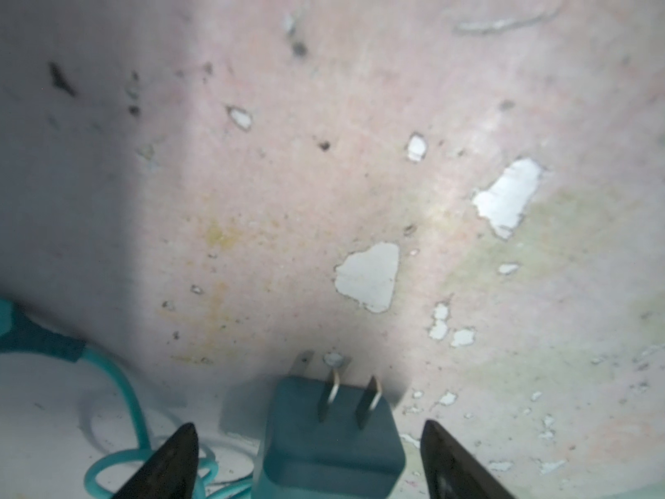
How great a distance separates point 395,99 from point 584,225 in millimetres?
53

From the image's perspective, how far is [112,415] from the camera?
0.10m

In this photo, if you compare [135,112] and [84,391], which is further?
[84,391]

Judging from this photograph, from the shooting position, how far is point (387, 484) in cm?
7.6

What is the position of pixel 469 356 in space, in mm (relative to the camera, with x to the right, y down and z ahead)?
(42, 32, 90)

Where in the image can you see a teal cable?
(124, 386)

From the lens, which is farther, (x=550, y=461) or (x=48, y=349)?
(x=550, y=461)

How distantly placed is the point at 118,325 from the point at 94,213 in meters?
0.03

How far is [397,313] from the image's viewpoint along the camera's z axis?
0.259 feet

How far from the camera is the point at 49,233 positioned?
0.06 meters

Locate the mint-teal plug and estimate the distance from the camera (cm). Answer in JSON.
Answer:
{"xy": [329, 445], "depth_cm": 7.3}

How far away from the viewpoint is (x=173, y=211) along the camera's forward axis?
5.9 cm

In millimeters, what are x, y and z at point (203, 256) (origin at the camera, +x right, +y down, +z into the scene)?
(-32, 2, 65)

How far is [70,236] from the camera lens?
0.197 ft

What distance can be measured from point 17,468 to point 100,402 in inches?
3.25

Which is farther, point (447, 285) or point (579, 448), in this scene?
point (579, 448)

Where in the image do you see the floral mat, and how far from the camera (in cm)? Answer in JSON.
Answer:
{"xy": [350, 173], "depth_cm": 5.9}

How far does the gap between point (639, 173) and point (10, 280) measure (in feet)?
0.48

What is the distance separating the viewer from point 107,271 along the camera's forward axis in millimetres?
65

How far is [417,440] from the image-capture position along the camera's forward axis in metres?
0.12
